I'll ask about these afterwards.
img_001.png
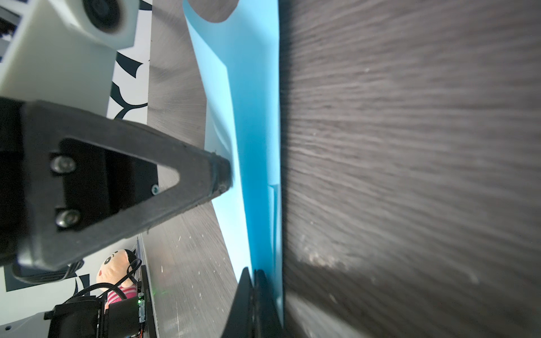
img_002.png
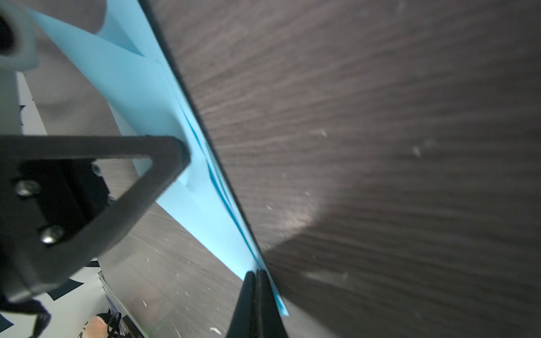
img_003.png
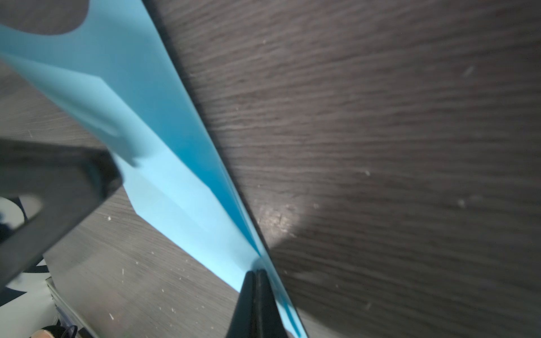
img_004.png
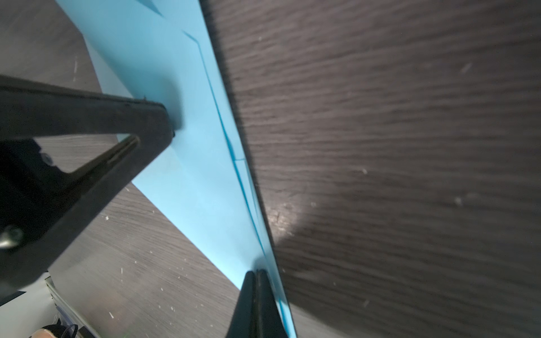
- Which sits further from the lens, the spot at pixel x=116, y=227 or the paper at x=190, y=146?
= spot at pixel x=116, y=227
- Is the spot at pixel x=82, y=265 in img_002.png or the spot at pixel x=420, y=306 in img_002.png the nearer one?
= spot at pixel x=420, y=306 in img_002.png
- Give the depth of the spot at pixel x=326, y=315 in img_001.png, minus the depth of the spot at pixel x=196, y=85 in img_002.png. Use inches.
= -0.8
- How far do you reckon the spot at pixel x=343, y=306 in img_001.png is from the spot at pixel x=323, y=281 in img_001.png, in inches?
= 0.3
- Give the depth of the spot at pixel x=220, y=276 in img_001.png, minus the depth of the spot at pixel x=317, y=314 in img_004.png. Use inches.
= 2.0
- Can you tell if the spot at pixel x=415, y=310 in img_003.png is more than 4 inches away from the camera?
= no
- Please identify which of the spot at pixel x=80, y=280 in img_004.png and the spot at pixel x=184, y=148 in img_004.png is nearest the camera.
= spot at pixel x=184, y=148 in img_004.png
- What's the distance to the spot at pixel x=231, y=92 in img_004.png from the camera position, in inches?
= 3.0
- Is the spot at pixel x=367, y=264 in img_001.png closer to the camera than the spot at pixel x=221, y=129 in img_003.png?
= yes
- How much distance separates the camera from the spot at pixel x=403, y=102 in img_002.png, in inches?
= 1.8
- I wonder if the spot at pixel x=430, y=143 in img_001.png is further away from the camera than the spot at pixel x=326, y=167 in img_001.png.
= no
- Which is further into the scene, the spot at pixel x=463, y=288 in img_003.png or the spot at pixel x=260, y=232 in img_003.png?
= spot at pixel x=260, y=232 in img_003.png
